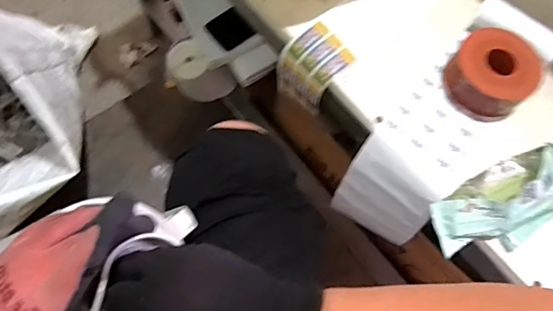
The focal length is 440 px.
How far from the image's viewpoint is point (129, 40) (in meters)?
1.213

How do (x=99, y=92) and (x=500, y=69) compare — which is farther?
(x=99, y=92)

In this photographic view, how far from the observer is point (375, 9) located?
22.39 inches

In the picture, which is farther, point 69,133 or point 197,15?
point 197,15

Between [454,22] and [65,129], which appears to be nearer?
[454,22]

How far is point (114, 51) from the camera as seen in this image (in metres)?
1.206

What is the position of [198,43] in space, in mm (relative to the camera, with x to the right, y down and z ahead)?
(-159, -229, 893)

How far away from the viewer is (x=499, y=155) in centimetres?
52.2

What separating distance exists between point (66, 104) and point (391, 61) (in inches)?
21.79

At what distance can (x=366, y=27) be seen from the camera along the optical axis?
22.00 inches

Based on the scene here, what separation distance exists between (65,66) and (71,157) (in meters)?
0.274

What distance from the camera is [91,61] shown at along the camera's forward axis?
1.198 metres

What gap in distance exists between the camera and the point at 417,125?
0.525m

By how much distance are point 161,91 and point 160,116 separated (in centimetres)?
6.3

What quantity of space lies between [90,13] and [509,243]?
121.0 cm

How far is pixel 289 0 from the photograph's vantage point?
0.582 m

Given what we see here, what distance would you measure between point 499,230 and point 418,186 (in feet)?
0.305

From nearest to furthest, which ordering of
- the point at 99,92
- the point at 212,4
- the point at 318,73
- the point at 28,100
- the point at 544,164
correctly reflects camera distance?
the point at 544,164
the point at 318,73
the point at 28,100
the point at 212,4
the point at 99,92

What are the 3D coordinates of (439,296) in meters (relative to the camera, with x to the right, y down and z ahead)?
(0.099, 0.085, 0.272)

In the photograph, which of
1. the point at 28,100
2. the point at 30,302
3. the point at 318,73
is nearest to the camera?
the point at 30,302

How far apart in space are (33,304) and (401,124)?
407 mm

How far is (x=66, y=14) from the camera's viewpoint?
1.245 metres

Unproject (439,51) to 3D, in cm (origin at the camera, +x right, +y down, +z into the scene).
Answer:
(20.8, -13.3, 55.9)
